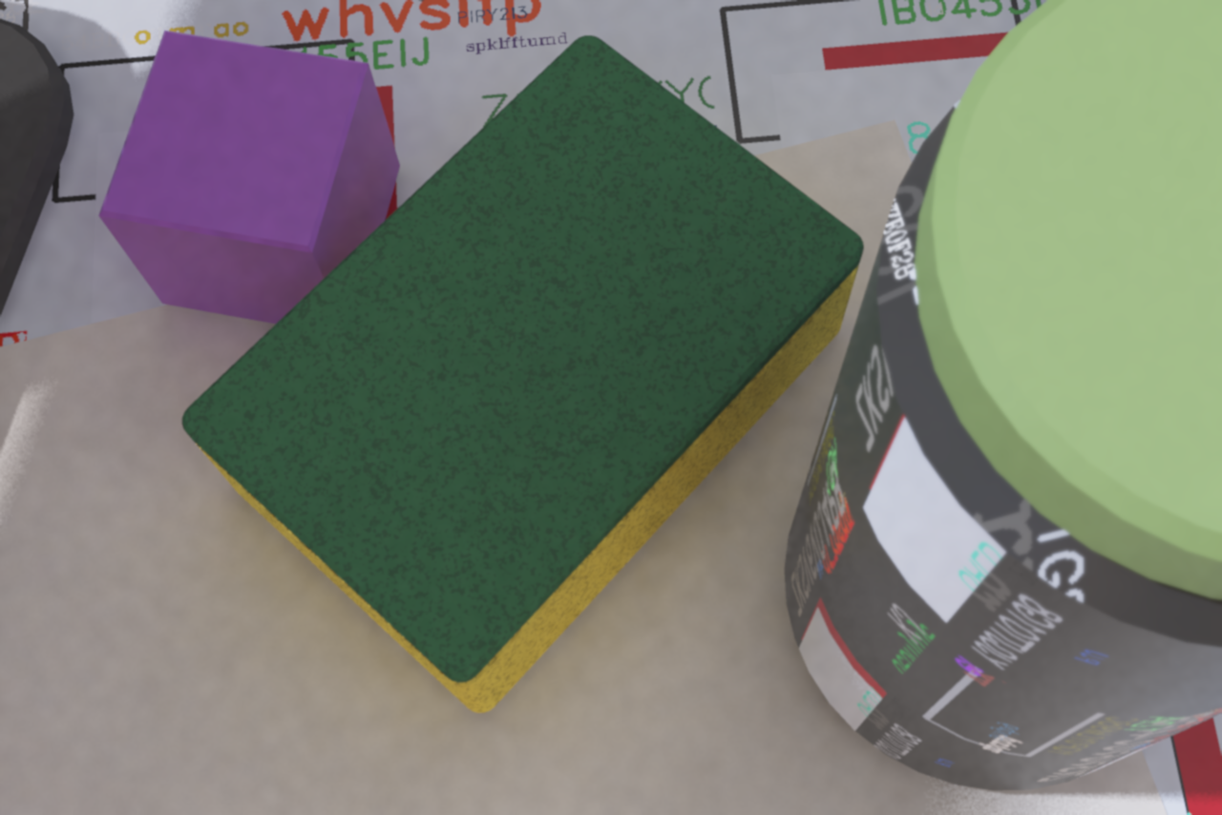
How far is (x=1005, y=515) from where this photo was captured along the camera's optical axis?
0.162m

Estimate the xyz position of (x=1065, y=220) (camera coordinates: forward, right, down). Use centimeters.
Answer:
(15.4, 4.6, -1.9)

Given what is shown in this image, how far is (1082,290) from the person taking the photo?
0.497ft

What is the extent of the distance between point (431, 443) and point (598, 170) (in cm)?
6.2

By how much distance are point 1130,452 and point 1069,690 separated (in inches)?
2.23

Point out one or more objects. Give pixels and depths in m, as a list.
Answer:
- sponge [530, 365]: 0.274 m

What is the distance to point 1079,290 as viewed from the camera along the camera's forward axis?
151 millimetres

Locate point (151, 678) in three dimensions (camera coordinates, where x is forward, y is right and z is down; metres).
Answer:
(0.295, -0.089, 0.053)

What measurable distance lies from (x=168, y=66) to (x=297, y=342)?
0.211 ft

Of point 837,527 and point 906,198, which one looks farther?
point 837,527

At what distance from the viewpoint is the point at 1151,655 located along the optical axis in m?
0.167

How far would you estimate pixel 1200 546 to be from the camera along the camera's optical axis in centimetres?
14.3

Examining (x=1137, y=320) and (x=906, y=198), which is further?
(x=906, y=198)

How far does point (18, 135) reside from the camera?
0.327 m

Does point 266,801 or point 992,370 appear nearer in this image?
point 992,370

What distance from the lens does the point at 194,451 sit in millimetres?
311

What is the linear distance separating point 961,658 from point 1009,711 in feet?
0.052

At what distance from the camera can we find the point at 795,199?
0.284 metres
